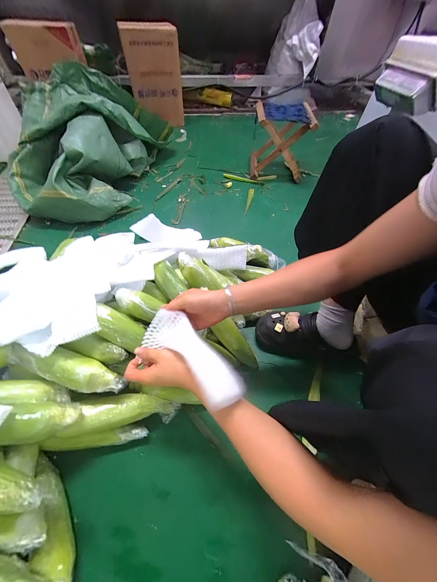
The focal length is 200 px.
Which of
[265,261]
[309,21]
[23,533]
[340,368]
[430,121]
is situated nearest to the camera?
[23,533]

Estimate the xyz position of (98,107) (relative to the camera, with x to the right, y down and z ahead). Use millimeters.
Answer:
(-488, -743, 825)

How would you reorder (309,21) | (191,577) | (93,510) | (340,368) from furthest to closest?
1. (309,21)
2. (340,368)
3. (93,510)
4. (191,577)

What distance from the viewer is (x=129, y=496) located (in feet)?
1.320

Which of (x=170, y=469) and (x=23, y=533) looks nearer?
(x=23, y=533)

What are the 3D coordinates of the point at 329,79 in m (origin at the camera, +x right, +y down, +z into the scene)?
(0.862, -1.646, 1.584)

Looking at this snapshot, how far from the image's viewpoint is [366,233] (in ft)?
0.938

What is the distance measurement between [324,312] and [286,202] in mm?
672

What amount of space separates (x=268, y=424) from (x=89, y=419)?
33.3 cm

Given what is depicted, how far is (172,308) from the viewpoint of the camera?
37.7 cm

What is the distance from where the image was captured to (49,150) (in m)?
0.920

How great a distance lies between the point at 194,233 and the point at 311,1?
1.561m

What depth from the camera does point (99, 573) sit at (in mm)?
343

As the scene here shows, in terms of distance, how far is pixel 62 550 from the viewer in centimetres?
33.7

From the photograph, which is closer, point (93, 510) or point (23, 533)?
point (23, 533)

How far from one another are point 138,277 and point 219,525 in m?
0.515

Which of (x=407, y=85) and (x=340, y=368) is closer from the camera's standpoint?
(x=340, y=368)

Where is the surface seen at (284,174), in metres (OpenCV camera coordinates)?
(0.354, -0.629, 1.102)

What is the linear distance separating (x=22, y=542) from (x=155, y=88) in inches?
76.52

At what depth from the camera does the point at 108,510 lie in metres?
0.392

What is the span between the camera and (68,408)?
0.362 m

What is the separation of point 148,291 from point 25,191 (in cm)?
79.7

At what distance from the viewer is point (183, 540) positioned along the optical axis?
1.204ft
